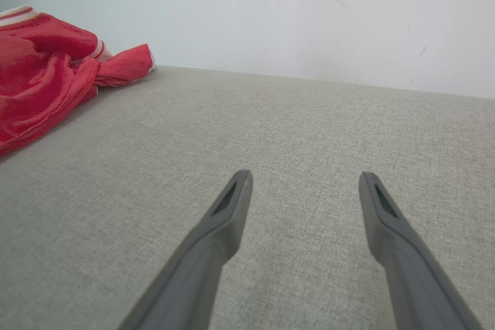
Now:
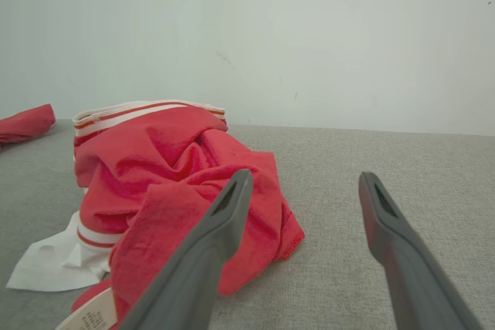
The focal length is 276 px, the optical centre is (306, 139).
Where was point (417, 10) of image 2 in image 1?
out of view
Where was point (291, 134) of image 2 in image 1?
[439, 105]
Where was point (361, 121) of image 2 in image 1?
out of view
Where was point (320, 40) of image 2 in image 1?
out of view
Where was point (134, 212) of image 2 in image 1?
hidden
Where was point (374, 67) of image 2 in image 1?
out of view
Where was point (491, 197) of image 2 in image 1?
out of view
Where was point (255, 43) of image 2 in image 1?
out of view
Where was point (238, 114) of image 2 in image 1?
[345, 72]
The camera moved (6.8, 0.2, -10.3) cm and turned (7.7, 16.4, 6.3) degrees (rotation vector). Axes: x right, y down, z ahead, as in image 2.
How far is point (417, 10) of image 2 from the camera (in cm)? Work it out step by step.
Match in image 1: out of view, so can't triangulate
Depth by eye ≈ 50.7 cm
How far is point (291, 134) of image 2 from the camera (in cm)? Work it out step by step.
Match in image 1: (439, 105)
Lens distortion: small
With the camera's turn undone = (439, 105) rotated by (-7.7, -16.4, -6.3) degrees = (349, 135)
Disparity in x = 349 − 291 = 58 px
Pixels from centre = 349 − 306 = 43 px
Depth = (focal length × move right − pixels from centre × move ahead) ÷ disparity = (276 × 6.8 − 43 × (-10.3)) ÷ 58 = (1876.8 − (-442.9)) ÷ 58 = 2319.7 ÷ 58 = 40.0 cm
